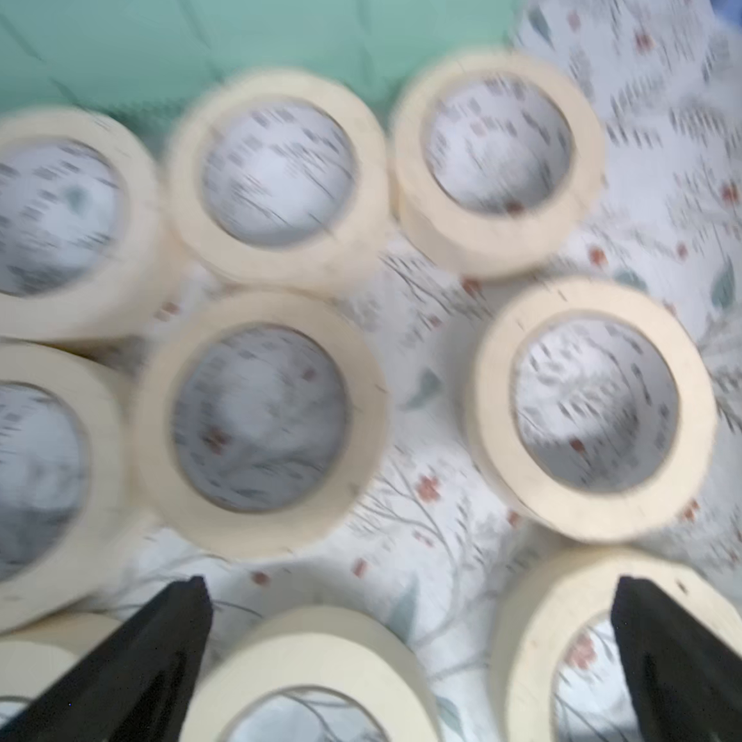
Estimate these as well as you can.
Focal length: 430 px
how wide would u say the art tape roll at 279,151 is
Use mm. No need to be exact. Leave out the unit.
111
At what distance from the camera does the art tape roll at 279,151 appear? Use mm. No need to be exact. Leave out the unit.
262
